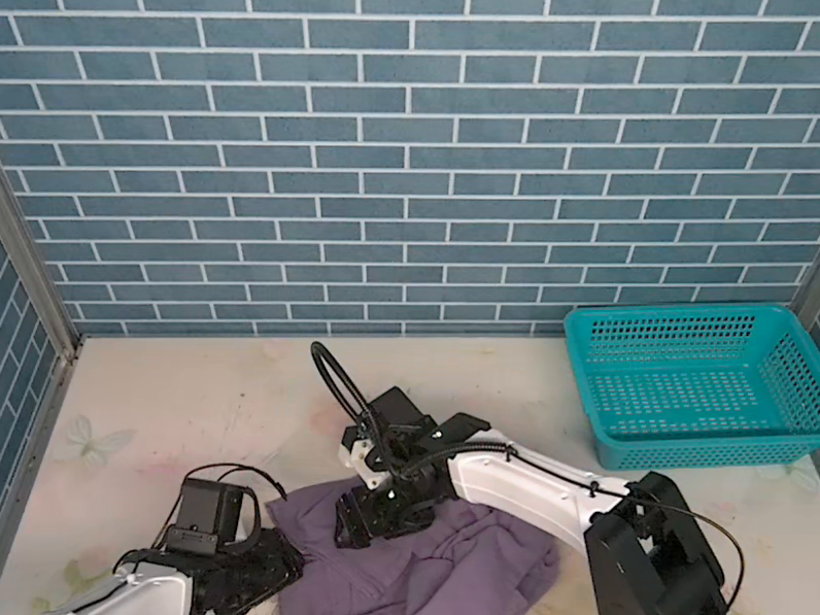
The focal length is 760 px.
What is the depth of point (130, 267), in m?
1.161
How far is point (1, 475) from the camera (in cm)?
108.7
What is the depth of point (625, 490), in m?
0.625
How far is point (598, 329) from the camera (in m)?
1.145
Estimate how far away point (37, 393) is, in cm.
119.4
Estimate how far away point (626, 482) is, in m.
0.632
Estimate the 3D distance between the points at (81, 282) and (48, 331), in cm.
10.6
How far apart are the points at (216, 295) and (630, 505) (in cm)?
80.2
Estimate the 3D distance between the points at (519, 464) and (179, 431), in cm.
60.6
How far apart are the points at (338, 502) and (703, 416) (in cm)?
58.5
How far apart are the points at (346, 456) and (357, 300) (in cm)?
36.5
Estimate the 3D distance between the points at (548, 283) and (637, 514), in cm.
61.8
